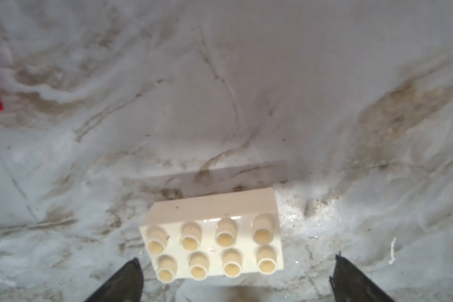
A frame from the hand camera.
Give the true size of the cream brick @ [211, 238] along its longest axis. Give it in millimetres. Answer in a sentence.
Lengthwise, the cream brick @ [211, 238] comes in at around 60 mm.

